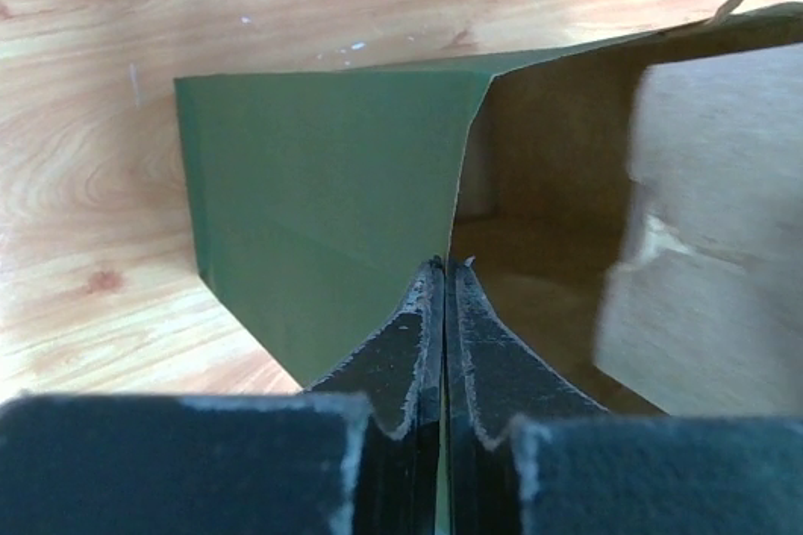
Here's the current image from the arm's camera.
the green paper bag @ (312, 205) lateral side: left
the green paper bag @ (312, 205) distance along gripper axis (millimetres): 46
